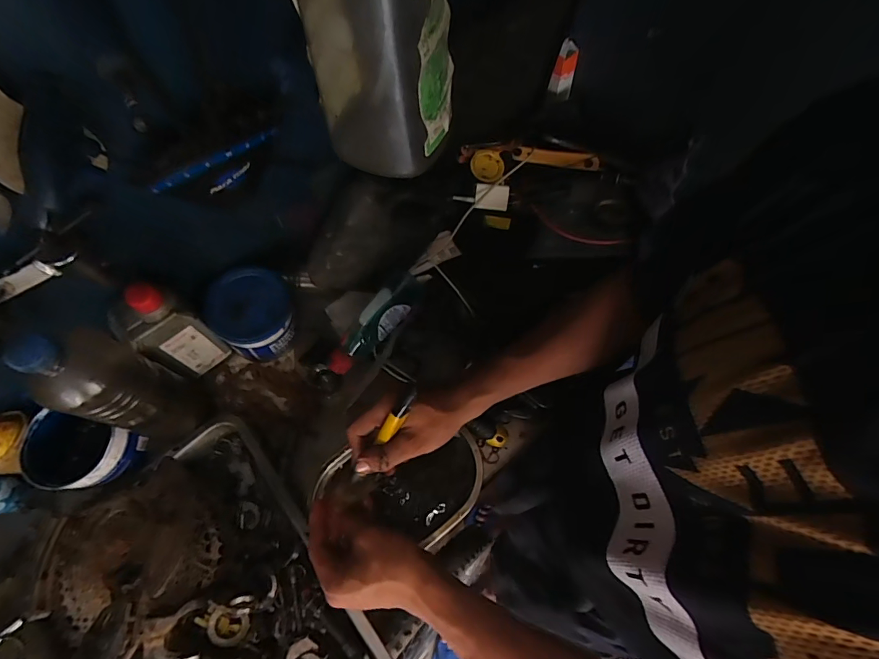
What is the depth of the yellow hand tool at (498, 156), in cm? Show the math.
Opposite edges: (469, 169), (596, 155)
True size parallel to the image plane ≈ 19.5 cm
Size in the image = √((596 − 469)² + (169 − 155)²) = 128 px
Focal length ≈ 430 px
Distance from the camera = focal length × true size / size in the image = 430 × 19.5 / 128 = 65.5 cm
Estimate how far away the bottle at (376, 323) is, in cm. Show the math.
Opposite edges: (416, 278), (333, 372)
True size parallel to the image plane ≈ 17.1 cm
Size in the image = √((416 − 333)² + (372 − 278)²) = 125 px
Distance from the camera = focal length × true size / size in the image = 430 × 17.1 / 125 = 58.8 cm
